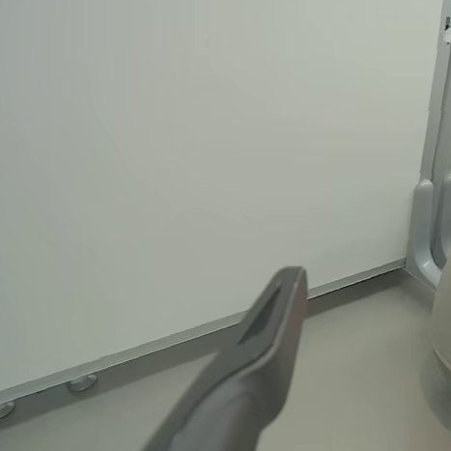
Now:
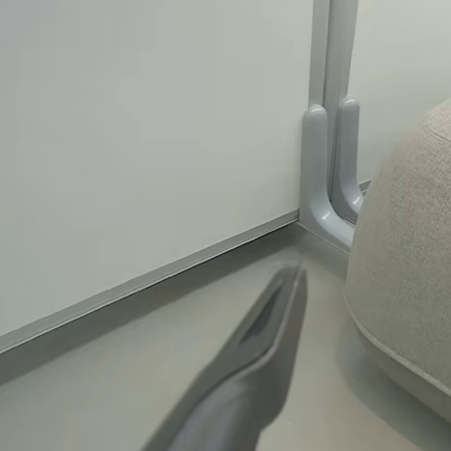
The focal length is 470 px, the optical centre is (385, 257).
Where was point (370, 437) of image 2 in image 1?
[437, 441]
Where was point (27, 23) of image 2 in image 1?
[245, 135]
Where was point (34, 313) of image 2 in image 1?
[218, 314]
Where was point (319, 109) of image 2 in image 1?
[427, 183]
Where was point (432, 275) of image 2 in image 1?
out of view
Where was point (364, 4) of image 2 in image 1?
out of view
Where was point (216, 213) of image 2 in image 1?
[343, 257]
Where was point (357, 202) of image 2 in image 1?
out of view
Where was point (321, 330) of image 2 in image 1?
[411, 355]
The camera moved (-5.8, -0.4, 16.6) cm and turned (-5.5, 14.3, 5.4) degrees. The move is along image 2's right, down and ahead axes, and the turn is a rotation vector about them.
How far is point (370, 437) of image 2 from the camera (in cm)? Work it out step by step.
Same point in image 1: (437, 441)
Lens distortion: small
Corrected for the turn = (437, 441) rotated by (5.5, -14.3, -5.4) degrees = (334, 390)
Parallax in y = 390 − 437 = -47 px
Pixels from centre = 390 − 257 = 133 px
Depth = (focal length × move down − pixels from centre × move ahead) / parallax = (470 × (-0.4) − 133 × 16.6) / (-47) = (-188 − 2207.8) / (-47) = -2395.8 / (-47) = 51.0 cm
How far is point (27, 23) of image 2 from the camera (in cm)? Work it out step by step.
Same point in image 1: (245, 135)
Lens distortion: too large to triangulate
Estimated depth ≈ 35.5 cm
